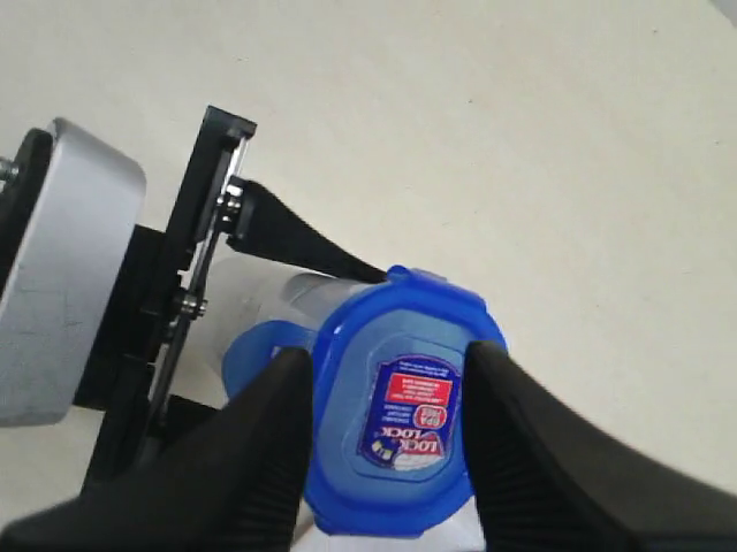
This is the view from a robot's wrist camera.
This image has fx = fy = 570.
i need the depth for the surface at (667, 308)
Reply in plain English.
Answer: The camera is 0.380 m from the surface at (667, 308).
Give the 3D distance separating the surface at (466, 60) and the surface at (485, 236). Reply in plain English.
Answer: About 0.131 m apart.
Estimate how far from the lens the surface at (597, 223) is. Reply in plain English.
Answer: Looks like 0.389 m.
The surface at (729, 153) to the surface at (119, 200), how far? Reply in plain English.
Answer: Just about 0.424 m.
